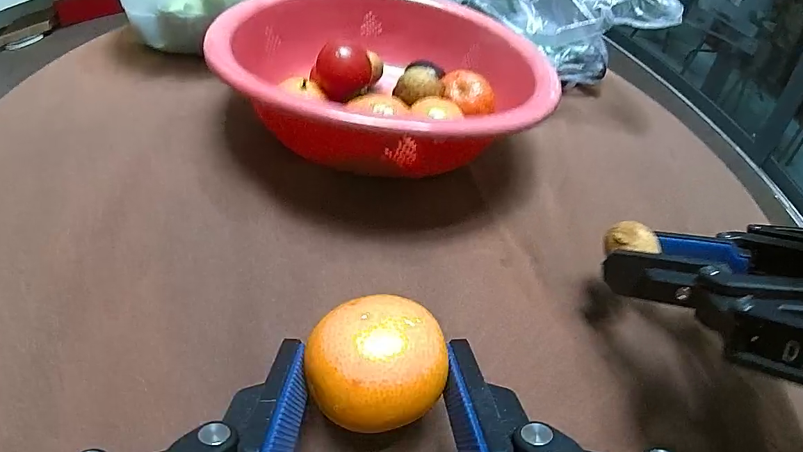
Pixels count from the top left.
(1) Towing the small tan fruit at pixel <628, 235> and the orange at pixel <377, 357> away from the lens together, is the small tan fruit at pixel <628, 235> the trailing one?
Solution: No
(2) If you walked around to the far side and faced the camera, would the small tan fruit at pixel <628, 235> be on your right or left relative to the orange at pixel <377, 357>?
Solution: Left
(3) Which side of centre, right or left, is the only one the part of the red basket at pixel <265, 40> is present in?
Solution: Left
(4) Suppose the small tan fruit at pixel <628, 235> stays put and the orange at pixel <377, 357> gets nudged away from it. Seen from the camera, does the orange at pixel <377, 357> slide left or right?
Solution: Left
